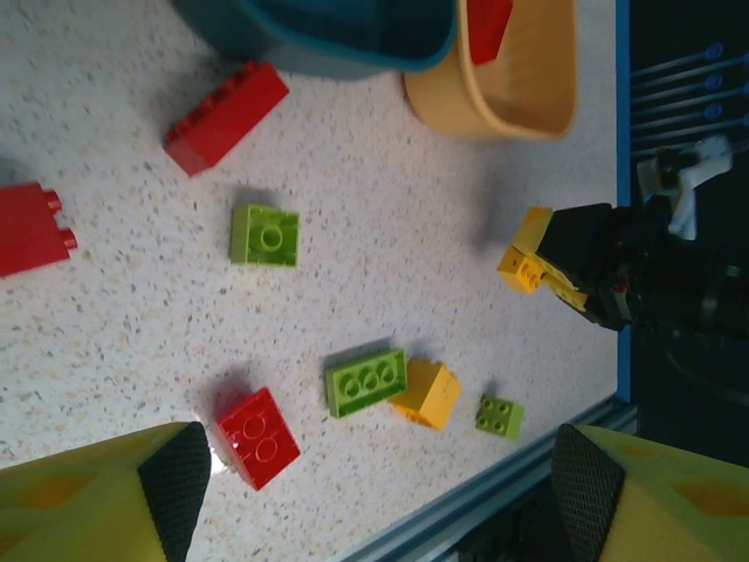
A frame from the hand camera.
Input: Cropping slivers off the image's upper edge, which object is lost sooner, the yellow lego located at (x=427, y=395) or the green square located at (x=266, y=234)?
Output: The green square
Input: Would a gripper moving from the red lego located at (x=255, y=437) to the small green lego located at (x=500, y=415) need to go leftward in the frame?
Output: No
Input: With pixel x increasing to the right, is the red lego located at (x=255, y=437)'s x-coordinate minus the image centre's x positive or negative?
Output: Negative
